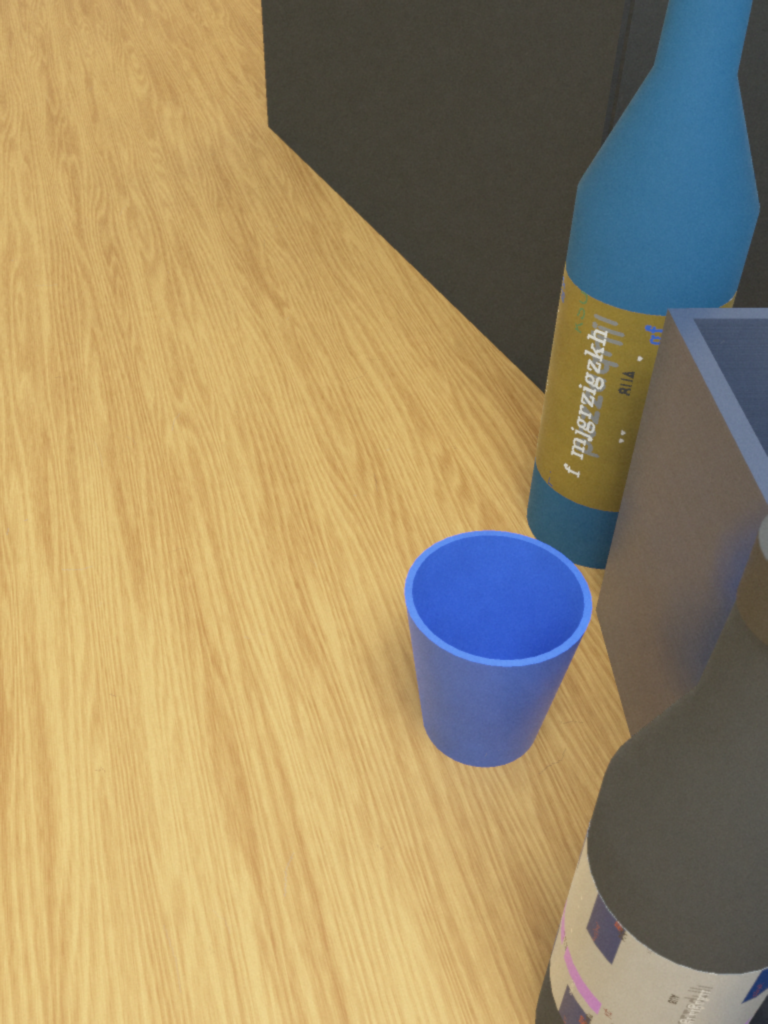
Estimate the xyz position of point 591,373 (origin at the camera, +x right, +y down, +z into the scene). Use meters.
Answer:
(0.094, -0.063, 0.446)

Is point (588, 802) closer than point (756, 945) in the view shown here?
No

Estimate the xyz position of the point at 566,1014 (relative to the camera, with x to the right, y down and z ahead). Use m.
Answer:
(0.056, 0.154, 0.303)

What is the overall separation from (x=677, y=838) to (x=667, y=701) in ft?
0.538

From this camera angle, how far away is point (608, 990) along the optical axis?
0.273 metres

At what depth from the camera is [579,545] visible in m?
0.508

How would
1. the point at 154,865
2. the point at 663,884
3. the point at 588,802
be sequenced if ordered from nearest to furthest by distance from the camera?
the point at 663,884 < the point at 154,865 < the point at 588,802

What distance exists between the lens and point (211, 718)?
0.439 meters

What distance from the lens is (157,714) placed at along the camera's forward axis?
440mm

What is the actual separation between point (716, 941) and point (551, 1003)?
0.102m

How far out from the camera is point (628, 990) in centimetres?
26.5

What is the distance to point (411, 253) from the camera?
75.5cm

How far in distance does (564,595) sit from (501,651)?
0.054 metres

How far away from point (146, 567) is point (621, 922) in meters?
0.324

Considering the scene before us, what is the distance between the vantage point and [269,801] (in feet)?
1.338

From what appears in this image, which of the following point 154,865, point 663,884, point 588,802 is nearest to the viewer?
point 663,884

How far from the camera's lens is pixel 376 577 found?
0.507 m

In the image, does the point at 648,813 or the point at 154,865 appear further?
the point at 154,865

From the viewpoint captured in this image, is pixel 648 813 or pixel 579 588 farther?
pixel 579 588

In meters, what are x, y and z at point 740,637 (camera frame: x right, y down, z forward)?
(0.073, 0.026, 0.202)

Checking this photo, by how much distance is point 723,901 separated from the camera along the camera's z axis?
0.227m

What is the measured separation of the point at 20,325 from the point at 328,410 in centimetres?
23.6

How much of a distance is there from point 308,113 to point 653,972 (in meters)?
0.782
